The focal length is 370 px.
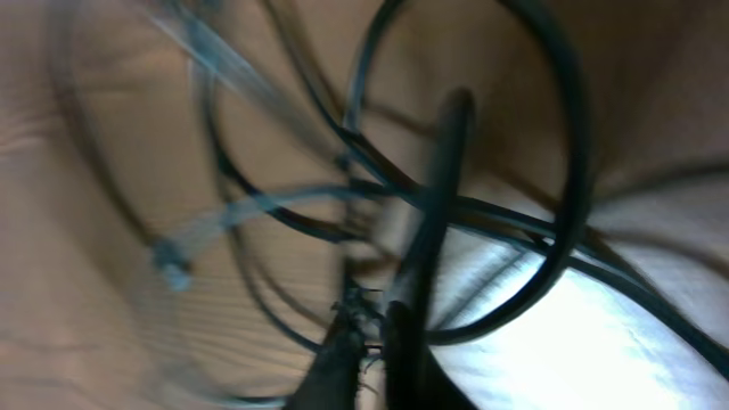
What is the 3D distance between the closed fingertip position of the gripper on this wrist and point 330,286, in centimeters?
8.8

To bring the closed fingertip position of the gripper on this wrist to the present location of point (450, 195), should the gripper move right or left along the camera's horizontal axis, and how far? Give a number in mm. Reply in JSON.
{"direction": "right", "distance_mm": 34}

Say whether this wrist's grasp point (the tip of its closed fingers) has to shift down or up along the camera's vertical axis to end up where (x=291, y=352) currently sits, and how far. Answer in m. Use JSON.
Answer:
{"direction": "down", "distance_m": 0.049}

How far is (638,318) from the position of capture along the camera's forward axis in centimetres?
12.0

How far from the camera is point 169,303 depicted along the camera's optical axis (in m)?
0.258

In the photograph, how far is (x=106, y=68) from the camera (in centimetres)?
23.5

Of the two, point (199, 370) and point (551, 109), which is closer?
point (551, 109)

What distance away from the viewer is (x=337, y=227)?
172 millimetres

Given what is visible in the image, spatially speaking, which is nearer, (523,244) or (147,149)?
(523,244)

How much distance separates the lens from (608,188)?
0.383 ft

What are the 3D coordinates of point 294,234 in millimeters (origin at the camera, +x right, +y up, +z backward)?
(-34, -15, -186)

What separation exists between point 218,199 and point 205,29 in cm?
9.0

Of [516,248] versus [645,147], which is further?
[516,248]

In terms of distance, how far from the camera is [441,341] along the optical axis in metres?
0.158

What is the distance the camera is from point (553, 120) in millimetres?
120

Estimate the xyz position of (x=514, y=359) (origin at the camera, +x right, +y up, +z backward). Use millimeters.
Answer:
(60, -61, -144)

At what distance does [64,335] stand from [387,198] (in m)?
0.392

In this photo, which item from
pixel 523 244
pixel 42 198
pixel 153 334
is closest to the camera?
pixel 523 244

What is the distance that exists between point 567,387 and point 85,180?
330mm

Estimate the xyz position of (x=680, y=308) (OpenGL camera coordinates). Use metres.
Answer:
(0.100, -0.033, -0.114)

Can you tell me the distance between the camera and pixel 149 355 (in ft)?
0.945

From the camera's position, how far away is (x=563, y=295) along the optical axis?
0.130 meters

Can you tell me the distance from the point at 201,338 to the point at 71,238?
0.537ft

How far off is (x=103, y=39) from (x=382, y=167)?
20.7cm

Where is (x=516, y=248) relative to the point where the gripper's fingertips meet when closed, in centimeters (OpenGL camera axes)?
(5.7, 1.8, -4.0)

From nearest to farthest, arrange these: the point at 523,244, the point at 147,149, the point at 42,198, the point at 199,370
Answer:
the point at 523,244
the point at 147,149
the point at 199,370
the point at 42,198

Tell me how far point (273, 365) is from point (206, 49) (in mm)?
179
